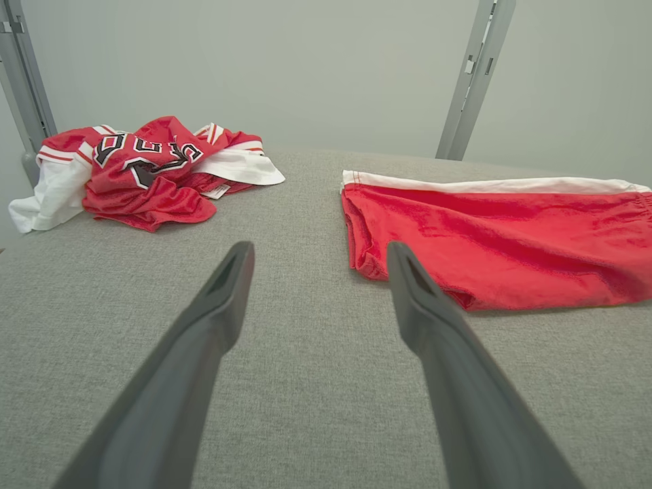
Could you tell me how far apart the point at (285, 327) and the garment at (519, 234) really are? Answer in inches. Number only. 8.5
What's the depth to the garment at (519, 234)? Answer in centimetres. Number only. 29.6
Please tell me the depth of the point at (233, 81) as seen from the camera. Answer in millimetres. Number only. 740
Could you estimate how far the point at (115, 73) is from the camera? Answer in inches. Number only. 28.2
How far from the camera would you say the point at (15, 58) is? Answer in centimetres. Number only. 63.4
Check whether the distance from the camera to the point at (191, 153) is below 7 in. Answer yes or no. no
